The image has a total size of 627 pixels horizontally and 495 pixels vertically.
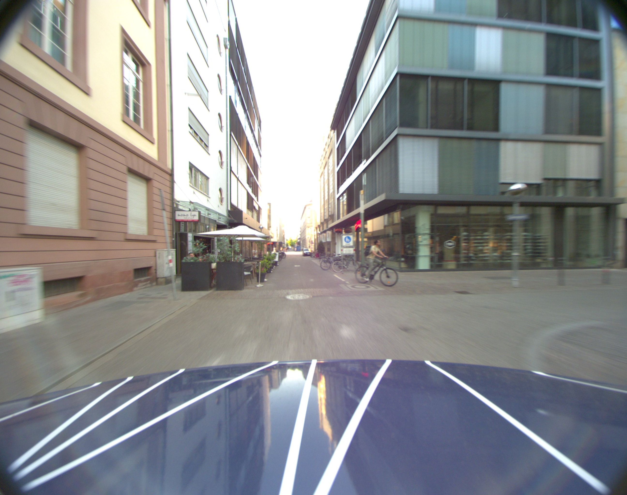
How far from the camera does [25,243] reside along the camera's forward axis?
174 inches

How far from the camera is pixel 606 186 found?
1290 centimetres

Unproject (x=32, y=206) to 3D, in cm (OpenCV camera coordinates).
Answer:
(-609, -94, 475)

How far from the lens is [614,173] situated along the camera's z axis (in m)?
13.1

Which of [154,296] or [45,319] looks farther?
[154,296]

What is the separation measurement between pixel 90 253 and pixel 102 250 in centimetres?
42

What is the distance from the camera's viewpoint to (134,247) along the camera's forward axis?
24.7 feet

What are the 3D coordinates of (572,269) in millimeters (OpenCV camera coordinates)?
(15387, 1187, 13142)

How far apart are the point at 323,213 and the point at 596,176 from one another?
33.9 meters

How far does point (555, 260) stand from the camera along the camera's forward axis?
1295cm

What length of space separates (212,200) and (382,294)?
12778 mm

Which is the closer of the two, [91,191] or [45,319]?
[45,319]

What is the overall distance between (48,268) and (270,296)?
520cm

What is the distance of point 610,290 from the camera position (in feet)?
26.5

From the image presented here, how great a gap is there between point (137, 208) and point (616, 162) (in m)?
25.5

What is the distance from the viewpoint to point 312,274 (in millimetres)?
13502

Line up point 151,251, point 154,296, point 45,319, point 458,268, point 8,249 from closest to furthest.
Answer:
point 8,249 < point 45,319 < point 154,296 < point 151,251 < point 458,268

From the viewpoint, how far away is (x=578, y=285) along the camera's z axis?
8837mm

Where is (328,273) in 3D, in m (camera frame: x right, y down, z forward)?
(0.84, 1.45, 13.48)

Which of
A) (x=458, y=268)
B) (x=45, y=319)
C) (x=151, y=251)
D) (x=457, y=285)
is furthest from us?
(x=458, y=268)

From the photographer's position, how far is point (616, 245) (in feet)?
43.9

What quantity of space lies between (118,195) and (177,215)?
117 inches

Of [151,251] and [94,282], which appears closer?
[94,282]
